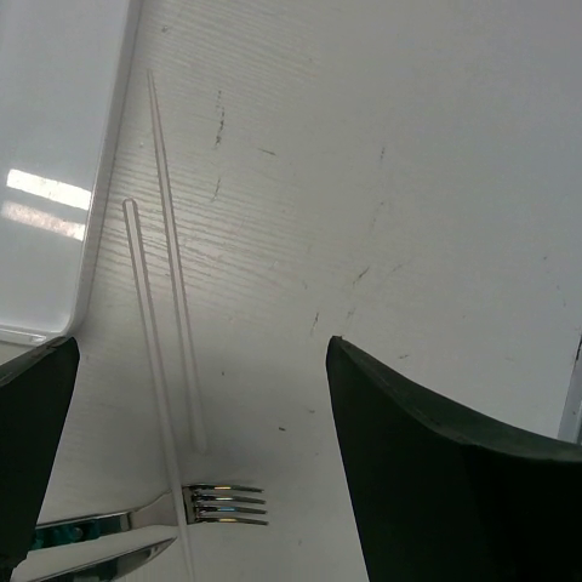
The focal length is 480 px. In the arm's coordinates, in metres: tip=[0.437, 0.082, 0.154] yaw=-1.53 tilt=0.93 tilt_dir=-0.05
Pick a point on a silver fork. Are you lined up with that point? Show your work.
Silver fork: pixel (227, 501)
Going straight down, the gripper lands at: (182, 333)
Offset right in the picture ≈ 0.029 m
Offset up in the picture ≈ -0.104 m
Picture right, in the arm's axes = (cos(yaw), sin(yaw)) = (cos(-1.53), sin(-1.53)) = (0.041, -0.999)
Picture up, in the arm's axes = (-sin(yaw), cos(yaw)) = (0.999, 0.041)
Move = offset right × picture right + offset up × picture up = 0.029 × (0.041, -0.999) + (-0.104) × (0.999, 0.041) = (-0.103, -0.033) m
New position = tip + move = (0.437, 0.082) + (-0.103, -0.033) = (0.334, 0.049) m
Distance to move = √((-0.103)² + (-0.033)²) = 0.108 m
Lined up (within 0.02 m)? 0.108 ≥ 0.02, so no
